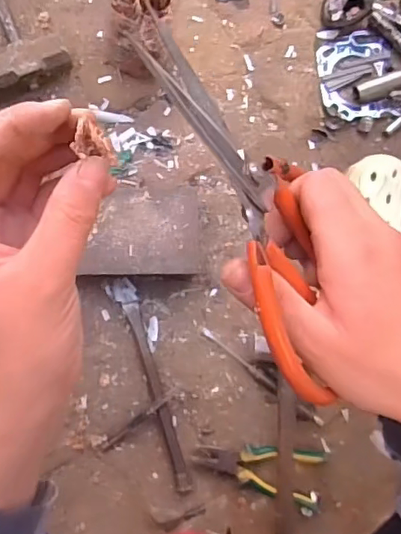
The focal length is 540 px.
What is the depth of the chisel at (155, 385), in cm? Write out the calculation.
Edges: (117, 278), (191, 490)
Physical size parallel to the image plane ≈ 32.3 cm
Size in pixels = sqrt((191 - 117)^2 + (490 - 278)^2) = 225 px
Depth = focal length * physical size / size in pixels = 540 * 32.3 / 225 = 77.5 cm
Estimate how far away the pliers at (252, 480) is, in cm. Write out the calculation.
Edges: (197, 446), (322, 464)
Physical size parallel to the image plane ≈ 17.9 cm
Size in pixels = sqrt((322 - 197)^2 + (464 - 446)^2) = 126 px
Depth = focal length * physical size / size in pixels = 540 * 17.9 / 126 = 76.7 cm
